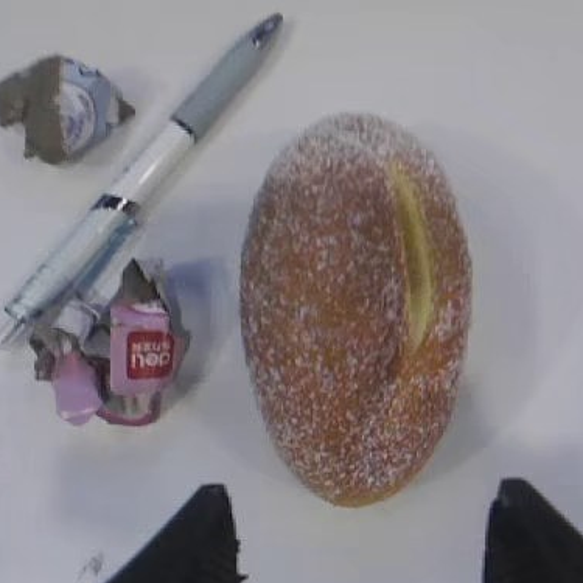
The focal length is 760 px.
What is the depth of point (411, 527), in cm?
22.9
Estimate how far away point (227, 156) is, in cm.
26.4
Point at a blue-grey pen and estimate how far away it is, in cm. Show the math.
Position in the image: (90, 252)
Endpoints: (19, 340), (264, 61)
Span in pixels = √((264 - 19)² + (340 - 61)²) = 371 px
True span ≈ 12.7 cm
Depth = focal length · true span / span in pixels = 760 · 12.7 / 371 = 26.0 cm
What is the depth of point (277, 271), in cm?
18.7
